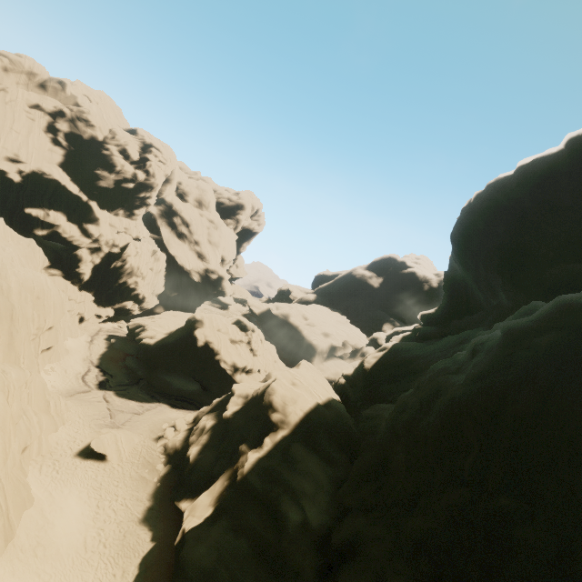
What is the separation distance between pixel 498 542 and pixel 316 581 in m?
11.0

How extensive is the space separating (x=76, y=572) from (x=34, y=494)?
253 inches

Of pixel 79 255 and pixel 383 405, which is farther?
pixel 79 255

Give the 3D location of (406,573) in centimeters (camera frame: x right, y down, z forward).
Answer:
(562, 1369, 1411)

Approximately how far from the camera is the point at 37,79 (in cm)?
5166

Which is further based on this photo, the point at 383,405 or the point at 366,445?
the point at 383,405

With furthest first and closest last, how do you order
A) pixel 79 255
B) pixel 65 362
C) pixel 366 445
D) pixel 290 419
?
1. pixel 79 255
2. pixel 65 362
3. pixel 290 419
4. pixel 366 445

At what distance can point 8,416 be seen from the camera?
15.0m

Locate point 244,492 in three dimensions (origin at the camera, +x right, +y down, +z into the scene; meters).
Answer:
(-3.33, 14.33, 20.70)

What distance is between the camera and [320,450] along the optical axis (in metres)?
24.4

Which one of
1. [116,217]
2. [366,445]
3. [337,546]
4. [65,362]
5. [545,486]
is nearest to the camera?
[545,486]

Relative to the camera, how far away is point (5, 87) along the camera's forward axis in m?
47.1

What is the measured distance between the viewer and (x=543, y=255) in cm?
2947

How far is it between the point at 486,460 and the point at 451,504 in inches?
108

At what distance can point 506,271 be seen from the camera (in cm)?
3167

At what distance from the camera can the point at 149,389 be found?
3928cm

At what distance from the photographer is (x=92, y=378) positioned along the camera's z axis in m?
37.2

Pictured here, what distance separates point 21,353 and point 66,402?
755cm

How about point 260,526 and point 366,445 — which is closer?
point 260,526

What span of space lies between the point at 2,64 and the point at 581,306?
78.8 metres

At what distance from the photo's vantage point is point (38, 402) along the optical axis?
26906mm

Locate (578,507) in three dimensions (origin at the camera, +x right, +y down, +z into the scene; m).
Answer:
(10.69, 8.05, 10.80)

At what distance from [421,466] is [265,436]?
13.4 meters
